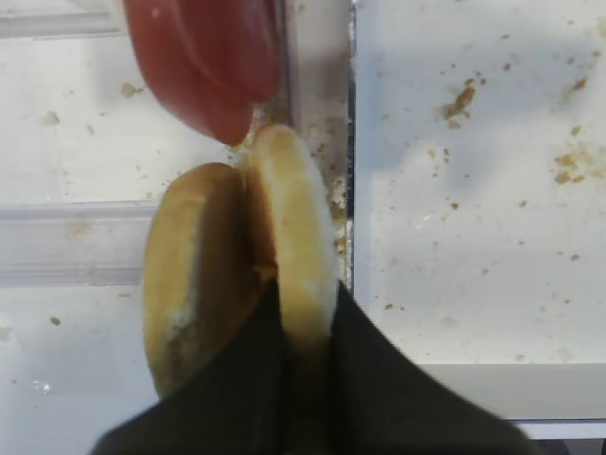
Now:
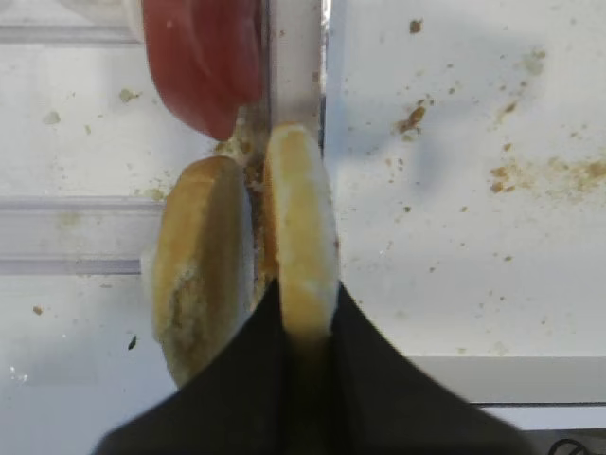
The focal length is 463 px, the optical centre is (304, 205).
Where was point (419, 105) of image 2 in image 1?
[468, 86]
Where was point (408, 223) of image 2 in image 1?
[456, 221]
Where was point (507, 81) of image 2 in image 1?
[575, 52]
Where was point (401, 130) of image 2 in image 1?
[447, 115]
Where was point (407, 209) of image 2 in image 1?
[455, 206]
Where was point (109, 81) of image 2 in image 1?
[108, 74]
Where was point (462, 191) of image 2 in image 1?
[520, 183]
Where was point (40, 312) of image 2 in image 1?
[58, 322]
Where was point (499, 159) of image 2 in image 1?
[565, 145]
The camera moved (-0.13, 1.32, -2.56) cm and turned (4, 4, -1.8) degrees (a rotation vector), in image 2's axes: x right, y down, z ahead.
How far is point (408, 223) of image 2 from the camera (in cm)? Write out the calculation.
Match in image 1: (456, 221)
Lens distortion: small
Without the rotation = (456, 221) rotated by (-4, -4, 1.8) degrees = (421, 257)
Disparity in y = 257 - 223 = 34 px
Pixels from centre = 257 - 205 = 52 px
Depth = (focal length * move down - pixels from centre * move ahead) / disparity = (463 * 1.32 - 52 * (-2.56)) / 34 = (611.16 - (-133.12)) / 34 = 744.28 / 34 = 21.9 cm
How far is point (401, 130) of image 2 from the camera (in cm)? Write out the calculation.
Match in image 1: (447, 115)
Lens distortion: small
Without the rotation = (447, 115) rotated by (-4, -4, 1.8) degrees = (413, 153)
Disparity in y = 153 - 130 = 23 px
Pixels from centre = 153 - 205 = -52 px
Depth = (focal length * move down - pixels from centre * move ahead) / disparity = (463 * 1.32 - (-52) * (-2.56)) / 23 = (611.16 - 133.12) / 23 = 478.04 / 23 = 20.8 cm
